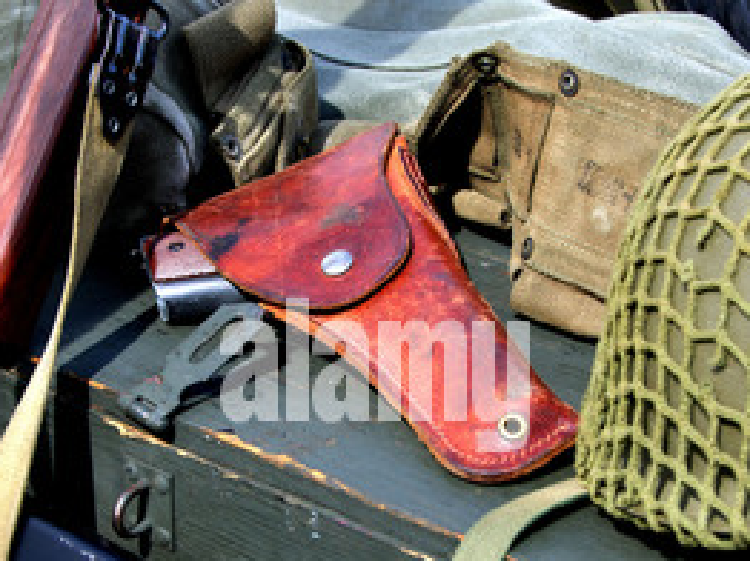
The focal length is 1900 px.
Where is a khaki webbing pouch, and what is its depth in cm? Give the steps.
Location: (548, 170)
Edges: (496, 44), (599, 333)
Apparent span = √((599 - 496)² + (333 - 44)²) = 307 px
True span ≈ 16.9 cm
Distance = focal length · true span / apparent span = 1900 · 16.9 / 307 = 104.6 cm
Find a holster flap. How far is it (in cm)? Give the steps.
Location: (310, 230)
Edges: (210, 259), (396, 204)
Apparent span = √((396 - 210)² + (259 - 204)²) = 194 px
True span ≈ 10.6 cm
Distance = focal length · true span / apparent span = 1900 · 10.6 / 194 = 103.8 cm
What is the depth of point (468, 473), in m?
0.93
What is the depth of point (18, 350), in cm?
105.1
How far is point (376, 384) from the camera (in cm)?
97.5
